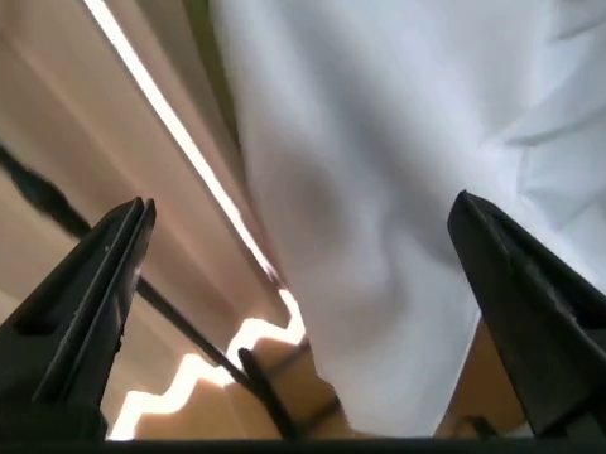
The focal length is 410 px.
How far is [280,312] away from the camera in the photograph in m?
1.121

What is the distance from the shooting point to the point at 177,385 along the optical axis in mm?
1154

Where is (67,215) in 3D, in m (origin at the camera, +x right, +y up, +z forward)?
(-0.279, 0.014, 0.462)

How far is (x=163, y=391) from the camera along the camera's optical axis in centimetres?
113.1

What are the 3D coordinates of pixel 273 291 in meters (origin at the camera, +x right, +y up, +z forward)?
(-0.078, -0.167, 1.053)

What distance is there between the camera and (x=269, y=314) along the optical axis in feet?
3.684

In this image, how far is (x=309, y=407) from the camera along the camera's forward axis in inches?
41.22

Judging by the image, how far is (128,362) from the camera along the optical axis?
988 millimetres

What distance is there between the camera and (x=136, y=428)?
1.110m

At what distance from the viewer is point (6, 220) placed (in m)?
0.617

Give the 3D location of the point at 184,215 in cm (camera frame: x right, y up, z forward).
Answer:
(-23.9, 2.4, 80.8)

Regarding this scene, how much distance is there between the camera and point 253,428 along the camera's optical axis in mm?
1056
